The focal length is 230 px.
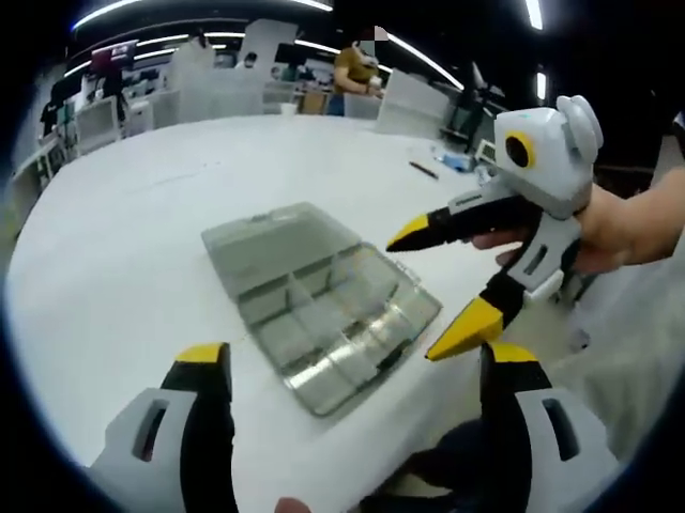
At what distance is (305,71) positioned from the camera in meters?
3.152

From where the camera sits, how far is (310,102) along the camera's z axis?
329.9 cm

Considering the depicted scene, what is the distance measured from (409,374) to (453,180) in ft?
2.464

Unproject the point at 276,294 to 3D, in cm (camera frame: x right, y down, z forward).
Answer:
(-7.2, 4.3, 20.4)

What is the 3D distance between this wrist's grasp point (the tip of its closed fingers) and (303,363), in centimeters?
9.2

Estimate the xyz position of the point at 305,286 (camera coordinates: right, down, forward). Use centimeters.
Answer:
(-4.9, 4.0, 23.2)

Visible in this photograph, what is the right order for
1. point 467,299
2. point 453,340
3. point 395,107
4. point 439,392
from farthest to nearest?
point 395,107 > point 467,299 > point 439,392 > point 453,340

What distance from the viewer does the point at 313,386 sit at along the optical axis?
17.0cm

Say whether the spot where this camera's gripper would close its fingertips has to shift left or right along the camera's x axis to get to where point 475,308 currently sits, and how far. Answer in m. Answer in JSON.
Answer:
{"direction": "right", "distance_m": 0.076}

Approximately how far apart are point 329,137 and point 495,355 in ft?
2.763

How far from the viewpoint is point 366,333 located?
226 millimetres

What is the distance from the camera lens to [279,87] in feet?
6.964

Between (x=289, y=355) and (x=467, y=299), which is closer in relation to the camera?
(x=289, y=355)

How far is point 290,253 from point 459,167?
3.135 feet

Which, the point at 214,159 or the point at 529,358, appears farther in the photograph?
the point at 214,159

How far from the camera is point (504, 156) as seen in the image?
0.129 m

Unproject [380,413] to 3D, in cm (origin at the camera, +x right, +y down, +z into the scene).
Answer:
(2.5, 14.7, 16.3)

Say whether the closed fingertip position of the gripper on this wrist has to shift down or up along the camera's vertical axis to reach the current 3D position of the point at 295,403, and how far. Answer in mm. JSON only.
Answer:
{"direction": "down", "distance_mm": 80}

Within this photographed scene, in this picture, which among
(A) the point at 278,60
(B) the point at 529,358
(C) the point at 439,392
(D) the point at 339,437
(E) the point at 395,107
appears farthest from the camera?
(A) the point at 278,60

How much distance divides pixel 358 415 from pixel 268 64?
4.303 meters

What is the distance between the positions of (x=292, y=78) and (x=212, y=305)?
14.239 ft

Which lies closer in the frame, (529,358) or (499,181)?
(529,358)

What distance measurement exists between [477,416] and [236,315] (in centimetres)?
27.9

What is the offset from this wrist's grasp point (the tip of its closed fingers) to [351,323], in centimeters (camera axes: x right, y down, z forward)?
(0.1, 2.9, 10.7)

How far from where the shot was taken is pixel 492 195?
156 millimetres

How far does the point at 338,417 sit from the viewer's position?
6.04 inches

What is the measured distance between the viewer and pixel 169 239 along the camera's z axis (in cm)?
24.0
